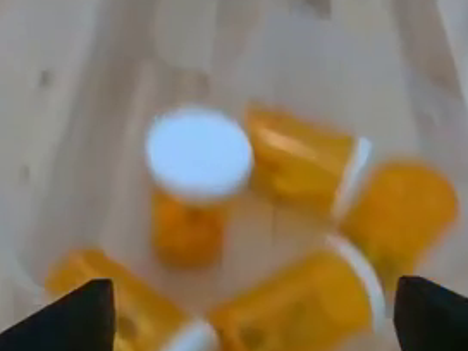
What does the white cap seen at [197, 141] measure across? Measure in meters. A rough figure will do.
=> about 0.04 m
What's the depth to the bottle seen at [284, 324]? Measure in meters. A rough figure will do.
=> about 0.23 m
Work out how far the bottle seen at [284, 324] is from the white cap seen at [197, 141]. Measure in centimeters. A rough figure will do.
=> about 9 cm
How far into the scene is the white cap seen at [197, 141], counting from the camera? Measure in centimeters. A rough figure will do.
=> about 24 cm
